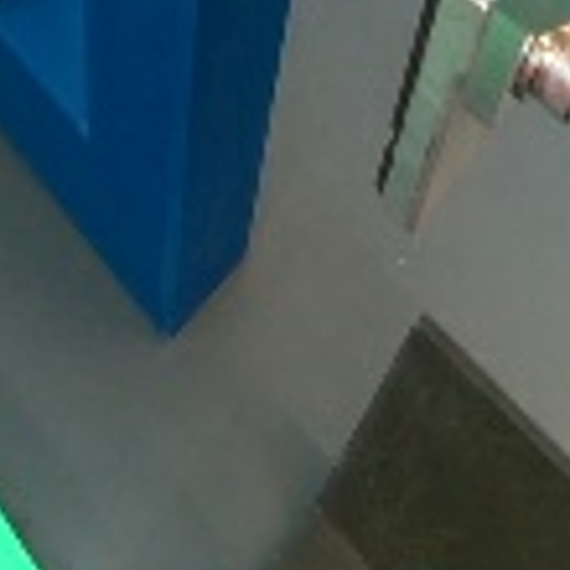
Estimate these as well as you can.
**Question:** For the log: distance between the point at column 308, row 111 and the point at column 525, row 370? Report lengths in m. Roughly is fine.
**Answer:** 0.08

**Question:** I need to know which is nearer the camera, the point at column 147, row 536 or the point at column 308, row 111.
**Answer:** point at column 147, row 536

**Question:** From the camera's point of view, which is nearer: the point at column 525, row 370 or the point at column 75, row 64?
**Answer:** point at column 75, row 64

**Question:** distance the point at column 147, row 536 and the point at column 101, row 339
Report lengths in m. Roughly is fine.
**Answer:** 0.04

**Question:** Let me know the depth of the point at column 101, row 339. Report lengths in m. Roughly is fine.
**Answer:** 0.20

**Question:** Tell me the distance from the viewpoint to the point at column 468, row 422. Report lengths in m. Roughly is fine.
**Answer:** 0.17

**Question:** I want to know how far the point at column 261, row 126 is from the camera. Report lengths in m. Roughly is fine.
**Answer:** 0.18

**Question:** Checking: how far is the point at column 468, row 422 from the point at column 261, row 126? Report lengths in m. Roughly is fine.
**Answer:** 0.06

